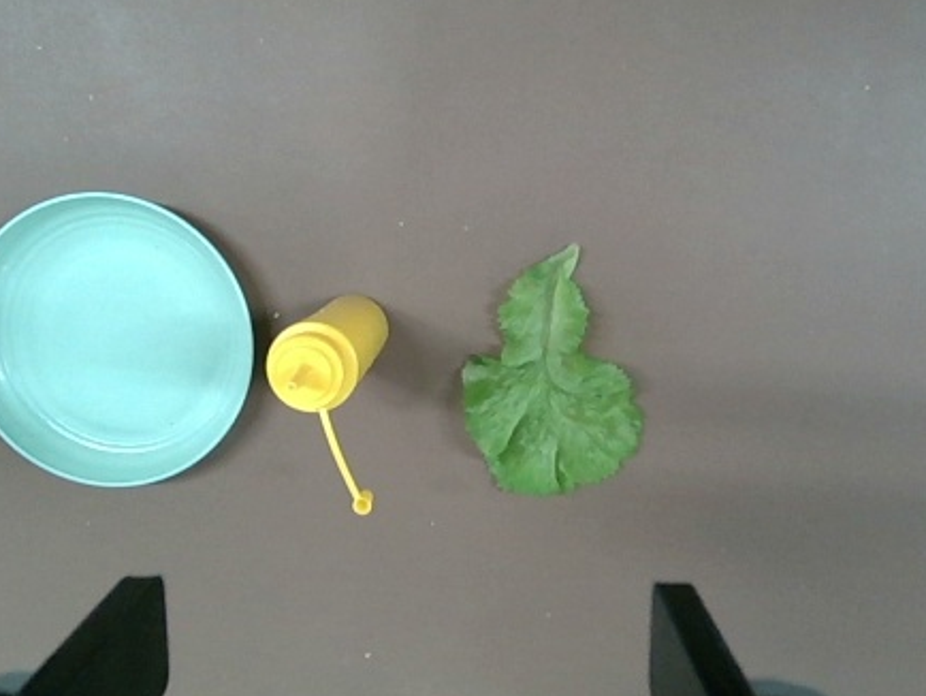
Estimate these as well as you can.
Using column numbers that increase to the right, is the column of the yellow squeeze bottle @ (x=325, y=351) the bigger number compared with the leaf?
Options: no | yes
no
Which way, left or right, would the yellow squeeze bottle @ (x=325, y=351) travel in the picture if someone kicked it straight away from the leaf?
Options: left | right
left
